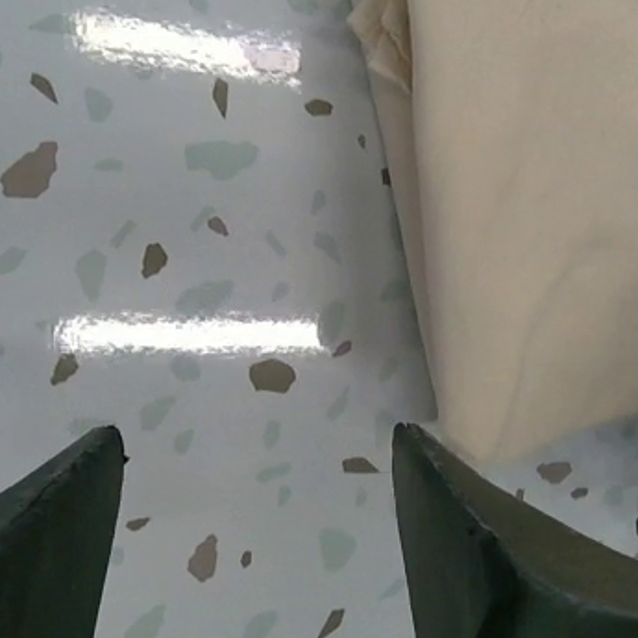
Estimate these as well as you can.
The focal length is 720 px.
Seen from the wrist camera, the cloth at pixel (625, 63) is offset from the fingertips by 11.5 cm right.
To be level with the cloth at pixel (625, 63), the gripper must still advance 13.4 cm.
